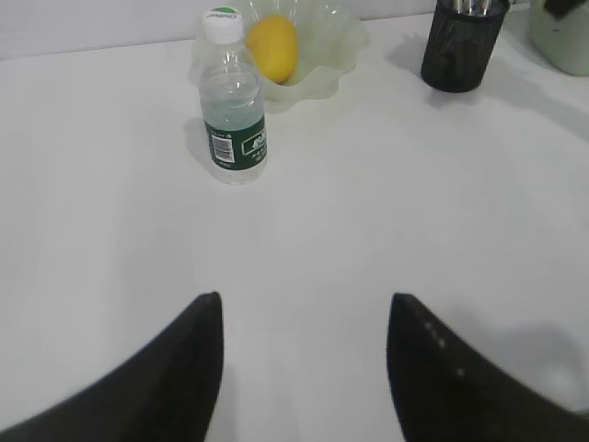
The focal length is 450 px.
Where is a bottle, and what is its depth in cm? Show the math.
Location: (230, 85)
Opposite edges: (200, 99), (263, 92)
Apparent span = sqrt((263 - 200)^2 + (99 - 92)^2) = 63 px
Physical span ≈ 5.7 cm
Distance from the camera = focal length * physical span / apparent span = 450 * 5.7 / 63 = 40.7 cm
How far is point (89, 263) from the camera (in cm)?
41.6
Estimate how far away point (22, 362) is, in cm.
35.7
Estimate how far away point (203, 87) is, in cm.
40.1
